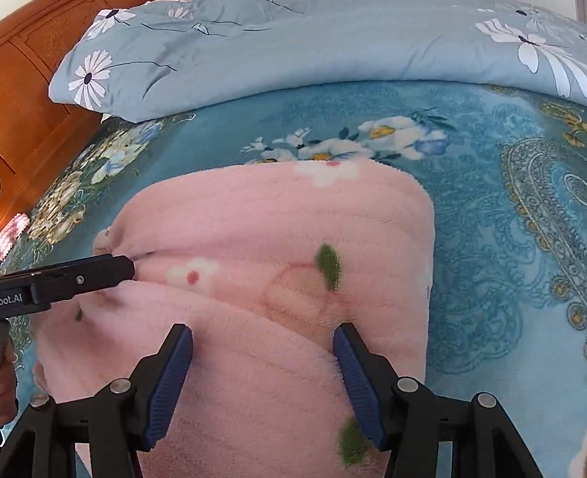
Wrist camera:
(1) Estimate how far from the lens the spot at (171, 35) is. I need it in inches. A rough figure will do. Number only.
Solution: 22
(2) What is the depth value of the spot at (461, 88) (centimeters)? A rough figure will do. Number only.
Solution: 30
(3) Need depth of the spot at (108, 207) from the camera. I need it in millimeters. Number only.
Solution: 393
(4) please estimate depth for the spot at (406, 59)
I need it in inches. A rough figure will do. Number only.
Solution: 13
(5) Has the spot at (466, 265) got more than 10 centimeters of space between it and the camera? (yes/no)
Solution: Yes
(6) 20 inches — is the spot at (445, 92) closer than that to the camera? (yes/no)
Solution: Yes
